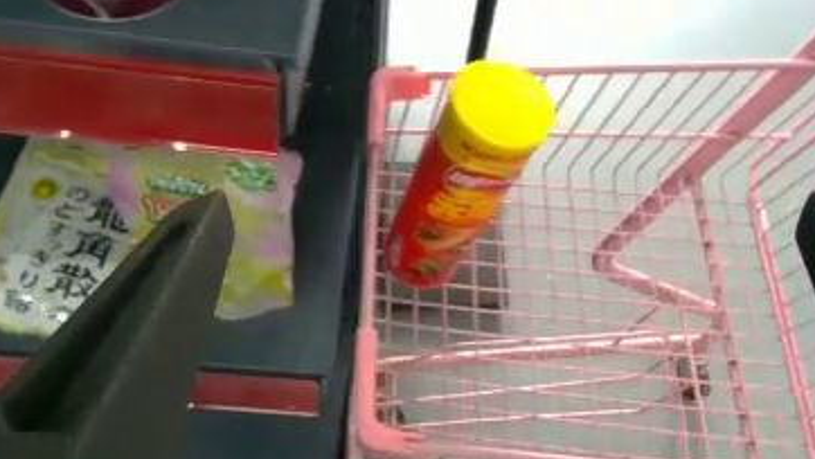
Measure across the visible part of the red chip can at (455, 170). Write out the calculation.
Actual span: about 6.3 cm
Opposite edges: (421, 156), (506, 193)
Span in pixels = sqrt((506 - 421)^2 + (193 - 156)^2) = 93 px
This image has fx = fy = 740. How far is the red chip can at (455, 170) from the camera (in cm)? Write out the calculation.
Depth = focal length * actual span / span in pixels = 740 * 6.3 / 93 = 50.1 cm
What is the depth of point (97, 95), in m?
0.31
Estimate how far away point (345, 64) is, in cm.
74.7
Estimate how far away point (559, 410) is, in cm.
122.9
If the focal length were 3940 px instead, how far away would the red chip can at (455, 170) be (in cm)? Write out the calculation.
Depth = focal length * actual span / span in pixels = 3940 * 6.3 / 93 = 266.9 cm
